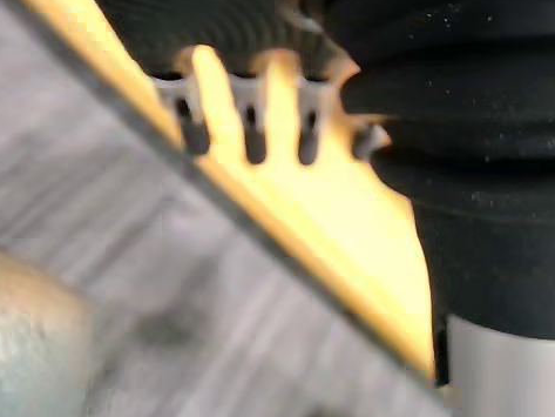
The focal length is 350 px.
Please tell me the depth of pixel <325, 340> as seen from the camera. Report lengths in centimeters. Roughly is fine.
59 cm or so.
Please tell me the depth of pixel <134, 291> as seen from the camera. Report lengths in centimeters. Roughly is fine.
46 cm or so.
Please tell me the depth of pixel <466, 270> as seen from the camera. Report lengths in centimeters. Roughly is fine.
7 cm or so.
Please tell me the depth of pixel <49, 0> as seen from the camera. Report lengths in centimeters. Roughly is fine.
36 cm or so.
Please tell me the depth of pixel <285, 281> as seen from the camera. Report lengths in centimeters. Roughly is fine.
58 cm or so.
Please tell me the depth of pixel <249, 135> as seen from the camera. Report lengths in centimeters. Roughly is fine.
20 cm or so.
